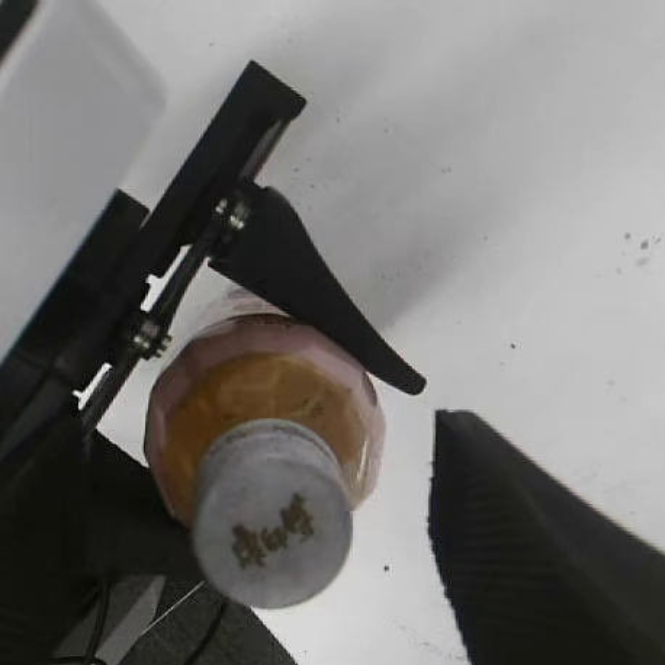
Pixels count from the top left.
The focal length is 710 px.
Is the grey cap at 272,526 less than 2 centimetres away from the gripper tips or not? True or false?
True

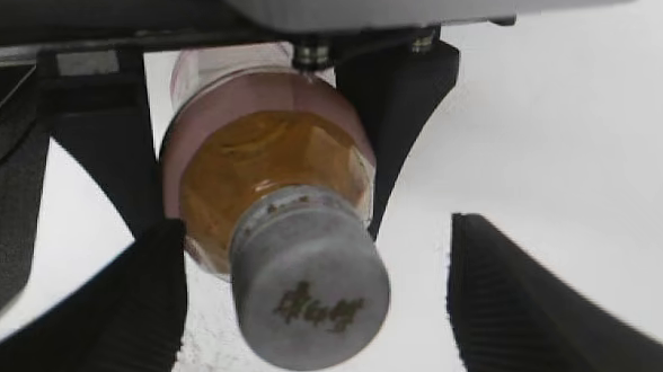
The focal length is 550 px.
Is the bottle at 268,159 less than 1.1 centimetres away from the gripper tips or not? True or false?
False

